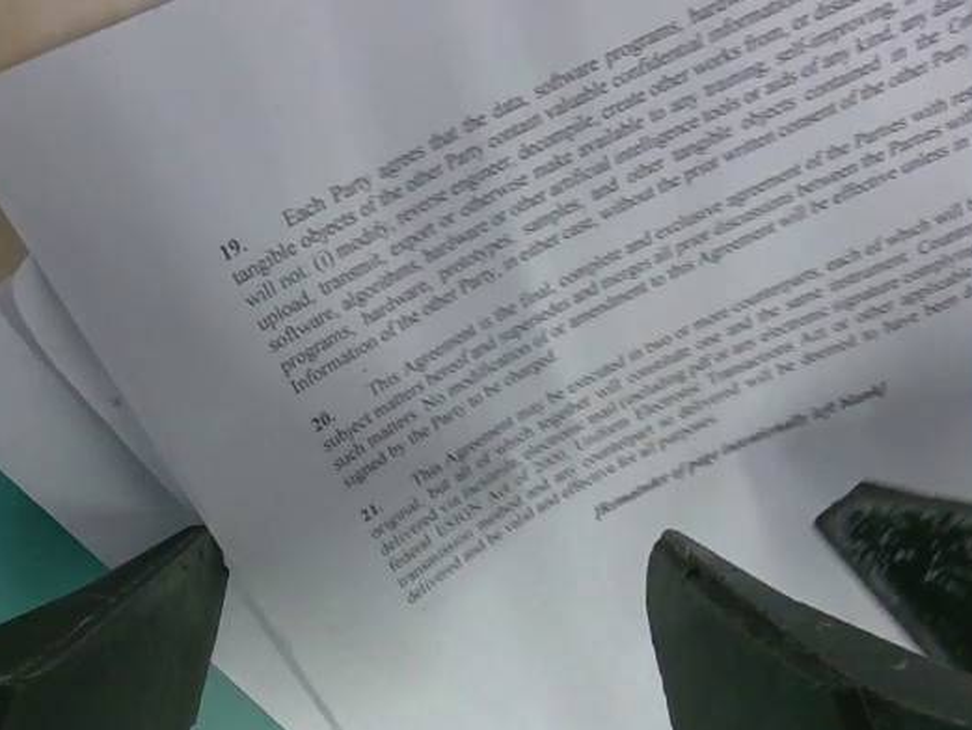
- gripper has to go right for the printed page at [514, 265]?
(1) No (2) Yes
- (2)
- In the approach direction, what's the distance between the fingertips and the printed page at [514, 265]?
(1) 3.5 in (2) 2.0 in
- (2)
